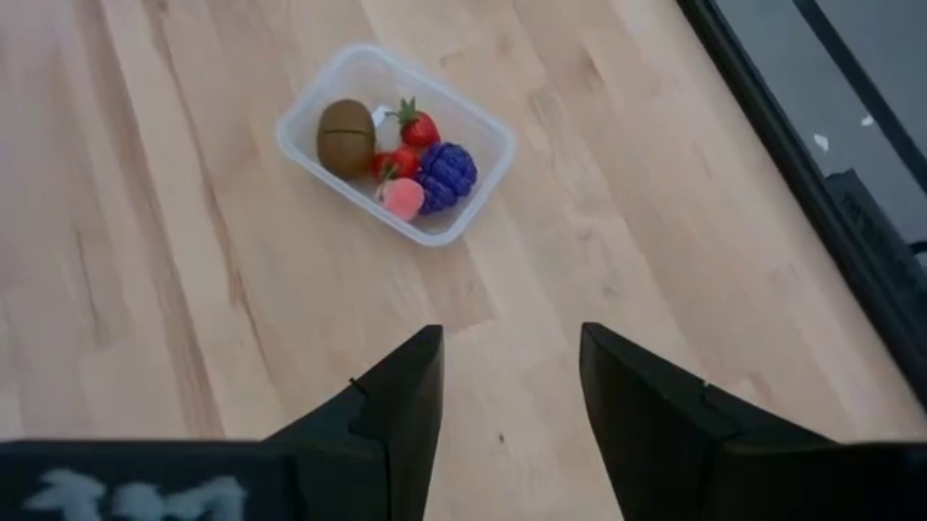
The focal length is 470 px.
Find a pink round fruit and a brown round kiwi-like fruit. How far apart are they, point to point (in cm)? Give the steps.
Pink round fruit: at (401, 196), depth ≈ 36.4 cm
Brown round kiwi-like fruit: at (345, 136), depth ≈ 37.6 cm
Difference in the image plane ≈ 6.9 cm
Depth difference = 37.6 - 36.4 = 1.2 cm
Total distance = sqrt(difference in the image plane^2 + depth difference^2) = sqrt(6.9^2 + 1.2^2) = 7.0 cm
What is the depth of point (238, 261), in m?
0.40
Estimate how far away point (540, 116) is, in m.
0.44
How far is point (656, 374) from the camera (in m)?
0.08
